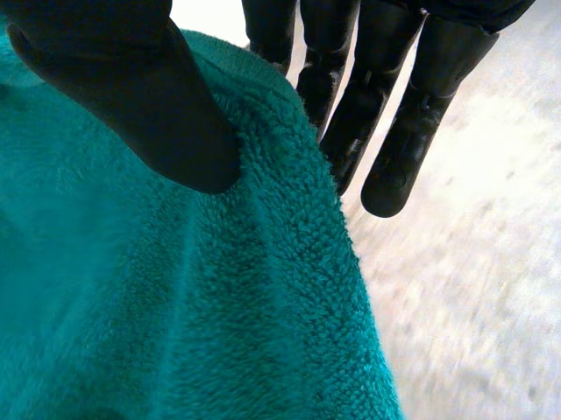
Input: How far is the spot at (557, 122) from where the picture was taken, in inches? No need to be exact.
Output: 27in, roughly.
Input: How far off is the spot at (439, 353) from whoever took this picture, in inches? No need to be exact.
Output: 21in.
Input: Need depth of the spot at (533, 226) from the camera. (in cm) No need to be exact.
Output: Maybe 60cm.
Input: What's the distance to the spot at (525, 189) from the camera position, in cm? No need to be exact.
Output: About 64cm from the camera.
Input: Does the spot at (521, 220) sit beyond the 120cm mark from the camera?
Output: No.
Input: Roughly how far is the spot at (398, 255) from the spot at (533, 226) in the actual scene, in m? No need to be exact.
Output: About 0.24m, straight-line.
